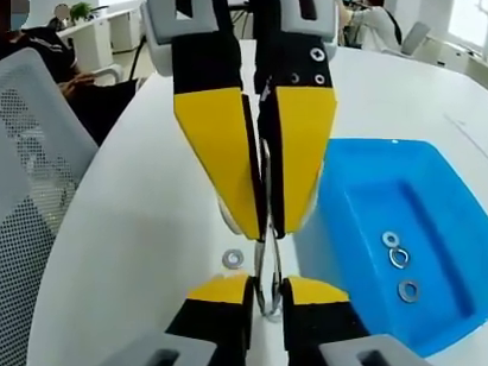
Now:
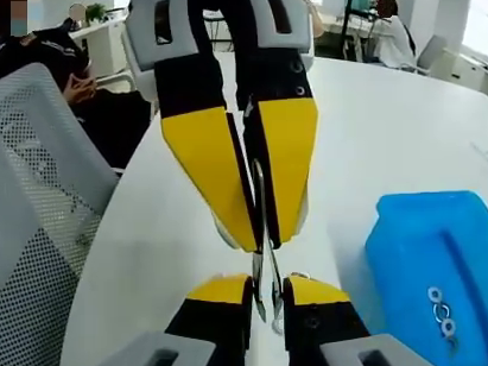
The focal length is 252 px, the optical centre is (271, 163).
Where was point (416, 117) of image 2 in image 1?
[384, 90]
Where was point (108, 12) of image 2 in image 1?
[93, 10]
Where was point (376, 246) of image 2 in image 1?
[324, 188]
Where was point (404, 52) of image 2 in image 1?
[387, 40]
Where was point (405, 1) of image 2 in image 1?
out of view
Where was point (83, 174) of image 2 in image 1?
[68, 142]
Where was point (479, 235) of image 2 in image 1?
[437, 184]
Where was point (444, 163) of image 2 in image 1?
[409, 128]
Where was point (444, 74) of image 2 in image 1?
[430, 60]
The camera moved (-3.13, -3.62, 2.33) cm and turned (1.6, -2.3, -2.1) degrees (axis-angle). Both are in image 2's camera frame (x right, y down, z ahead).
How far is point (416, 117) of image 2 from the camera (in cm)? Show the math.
Same point in image 1: (384, 90)
Lens distortion: too large to triangulate
Depth ≈ 43.7 cm
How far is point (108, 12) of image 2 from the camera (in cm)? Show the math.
Same point in image 1: (93, 10)
Lens distortion: too large to triangulate
Depth ≈ 276.4 cm
